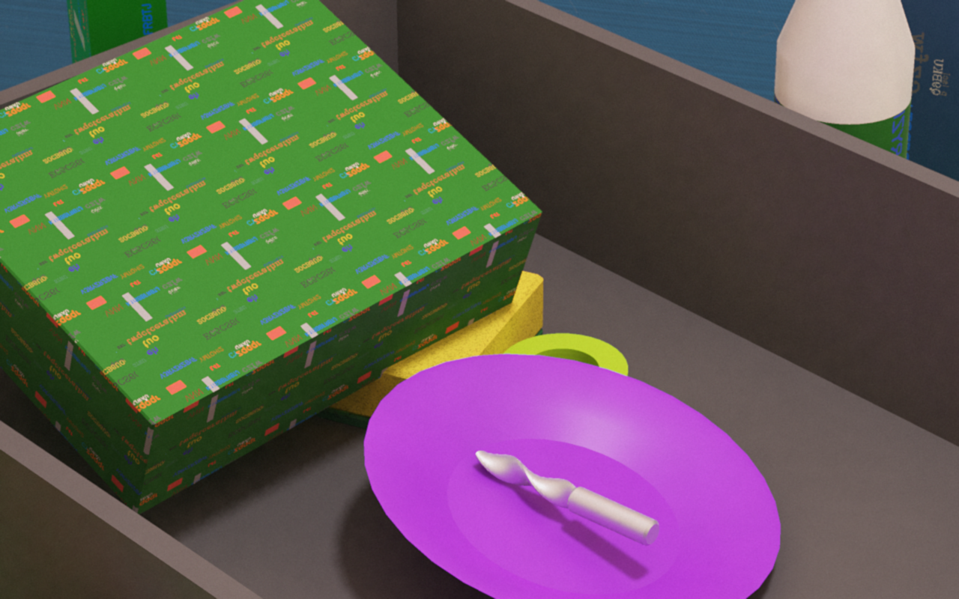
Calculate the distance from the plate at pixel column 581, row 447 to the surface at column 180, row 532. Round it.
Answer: 17 centimeters
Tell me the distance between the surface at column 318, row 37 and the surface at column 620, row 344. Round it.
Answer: 19 centimeters
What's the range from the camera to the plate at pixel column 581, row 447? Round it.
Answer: 117 centimeters
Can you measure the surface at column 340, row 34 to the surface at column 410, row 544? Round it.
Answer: 24 centimeters
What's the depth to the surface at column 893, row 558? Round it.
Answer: 113 centimeters
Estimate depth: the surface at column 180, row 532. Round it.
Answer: 115 centimeters
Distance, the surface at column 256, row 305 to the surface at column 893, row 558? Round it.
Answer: 28 centimeters
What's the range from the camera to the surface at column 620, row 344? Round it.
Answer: 127 centimeters
